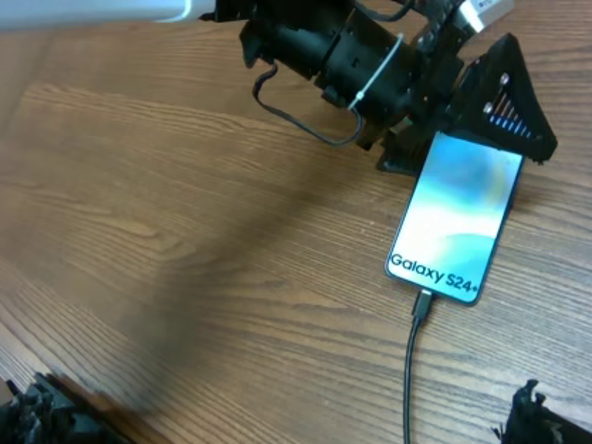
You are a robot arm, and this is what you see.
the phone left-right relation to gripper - right
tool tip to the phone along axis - 264 mm
